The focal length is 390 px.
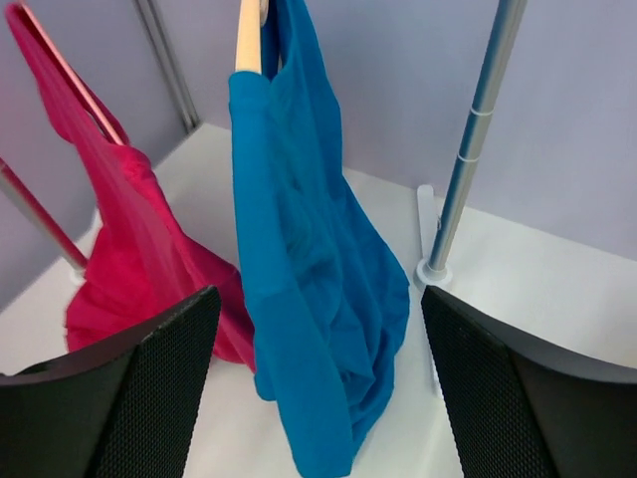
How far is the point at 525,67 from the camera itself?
0.48m

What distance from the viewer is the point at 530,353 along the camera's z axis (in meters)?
0.08

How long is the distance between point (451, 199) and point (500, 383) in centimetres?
39.6

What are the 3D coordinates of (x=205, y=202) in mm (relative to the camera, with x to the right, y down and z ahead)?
(-217, -75, 722)

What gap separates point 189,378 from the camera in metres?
0.12

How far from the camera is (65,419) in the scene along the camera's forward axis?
0.207ft

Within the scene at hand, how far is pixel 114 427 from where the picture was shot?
0.08m

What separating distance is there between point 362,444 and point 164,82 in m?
0.75

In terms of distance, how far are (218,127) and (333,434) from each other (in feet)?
2.37

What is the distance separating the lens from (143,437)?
89mm

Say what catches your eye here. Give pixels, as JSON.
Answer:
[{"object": "blue shirt", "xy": [309, 299]}]

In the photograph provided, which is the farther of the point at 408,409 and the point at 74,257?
the point at 74,257

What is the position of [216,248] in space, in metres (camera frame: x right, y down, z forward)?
(-0.180, 0.009, 0.661)

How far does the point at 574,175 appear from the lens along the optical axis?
559 millimetres

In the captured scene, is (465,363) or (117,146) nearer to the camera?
(465,363)

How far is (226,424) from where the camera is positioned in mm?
498

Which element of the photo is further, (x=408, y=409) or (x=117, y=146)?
(x=408, y=409)

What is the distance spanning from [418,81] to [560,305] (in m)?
0.39
